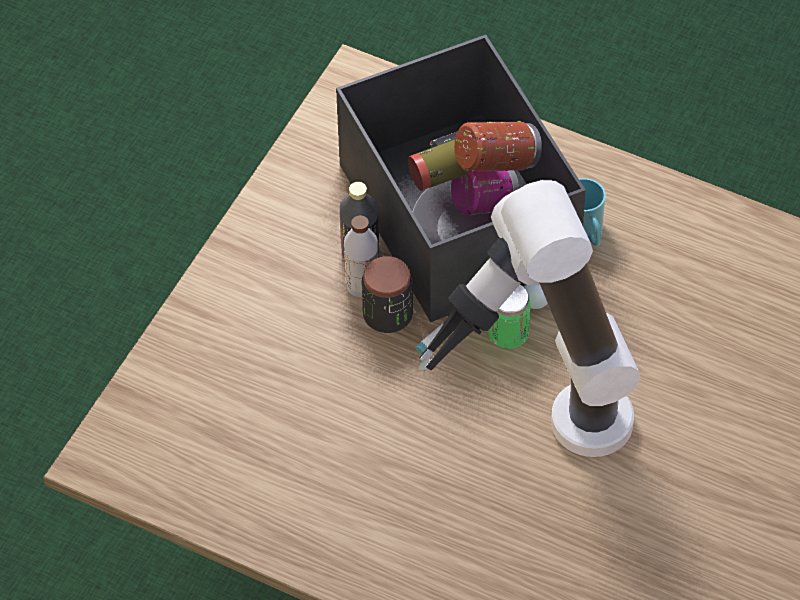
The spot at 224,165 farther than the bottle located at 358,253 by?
about 1.36m
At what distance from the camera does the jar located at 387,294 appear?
about 4.65m
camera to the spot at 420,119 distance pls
about 4.97m
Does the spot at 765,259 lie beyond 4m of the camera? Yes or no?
yes
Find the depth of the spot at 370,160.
about 4.75m
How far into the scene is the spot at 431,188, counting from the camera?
about 4.91m
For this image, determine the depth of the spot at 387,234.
about 4.83m
